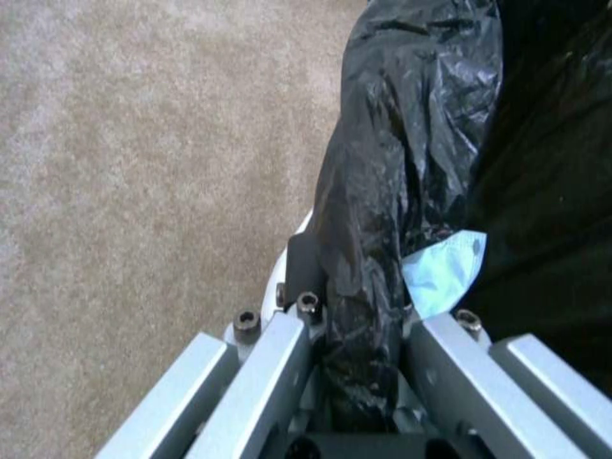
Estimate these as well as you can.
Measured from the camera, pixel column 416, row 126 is ten centimetres away.
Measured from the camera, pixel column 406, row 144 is ten centimetres away.
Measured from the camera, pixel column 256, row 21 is sixty-five centimetres away.
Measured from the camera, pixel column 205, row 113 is fifty-one centimetres away.
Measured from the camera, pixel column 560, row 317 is nineteen centimetres away.
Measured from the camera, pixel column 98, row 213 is forty centimetres away.
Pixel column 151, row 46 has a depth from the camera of fifty-three centimetres.
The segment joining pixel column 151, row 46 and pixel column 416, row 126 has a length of fifty-seven centimetres.
